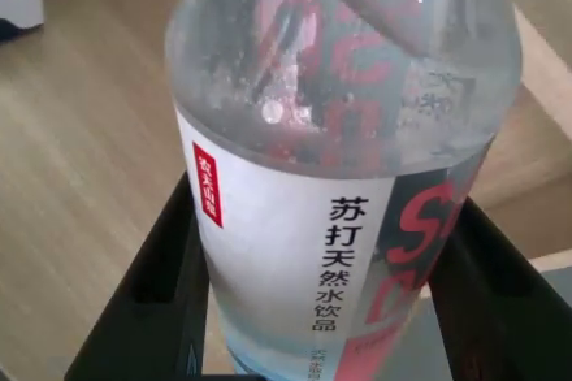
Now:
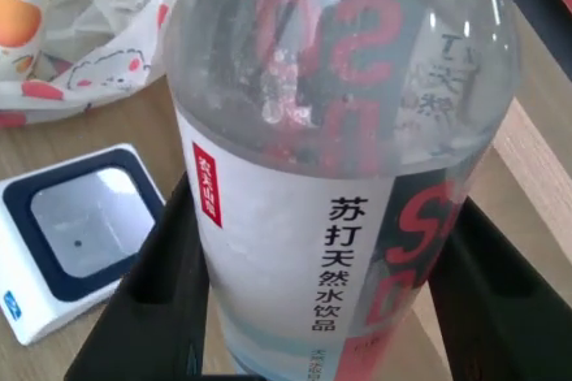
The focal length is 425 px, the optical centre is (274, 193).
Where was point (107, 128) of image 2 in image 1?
out of view
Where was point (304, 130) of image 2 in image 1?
moved
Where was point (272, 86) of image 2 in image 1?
moved
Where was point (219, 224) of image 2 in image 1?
on the gripper
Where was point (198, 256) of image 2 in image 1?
on the gripper
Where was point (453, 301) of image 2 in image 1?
on the gripper
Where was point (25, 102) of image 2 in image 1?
out of view
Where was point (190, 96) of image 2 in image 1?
on the gripper
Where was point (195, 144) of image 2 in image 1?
on the gripper
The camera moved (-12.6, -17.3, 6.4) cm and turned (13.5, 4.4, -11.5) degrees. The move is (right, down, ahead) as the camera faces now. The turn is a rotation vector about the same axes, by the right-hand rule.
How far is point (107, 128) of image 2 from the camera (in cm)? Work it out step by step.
Match in image 1: out of view, so can't triangulate
Estimated depth ≈ 39.8 cm
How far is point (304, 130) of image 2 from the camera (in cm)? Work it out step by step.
Match in image 1: it moved, so can't triangulate
Estimated depth ≈ 6.0 cm
